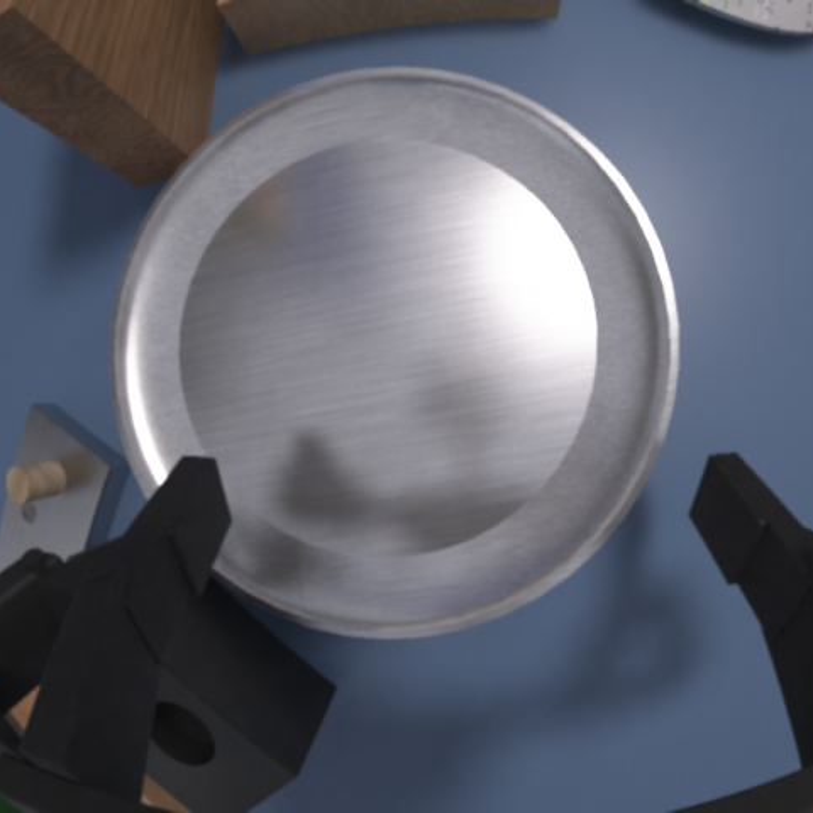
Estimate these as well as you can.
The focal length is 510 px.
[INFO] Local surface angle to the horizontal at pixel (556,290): 0 deg
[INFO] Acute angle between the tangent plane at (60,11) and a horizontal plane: 90 deg
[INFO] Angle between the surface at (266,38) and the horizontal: 90 deg
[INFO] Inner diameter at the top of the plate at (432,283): 155mm
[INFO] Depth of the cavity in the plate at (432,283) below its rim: 9mm
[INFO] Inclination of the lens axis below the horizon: 84 deg
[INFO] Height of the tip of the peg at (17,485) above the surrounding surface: 17mm
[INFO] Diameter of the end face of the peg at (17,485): 11mm
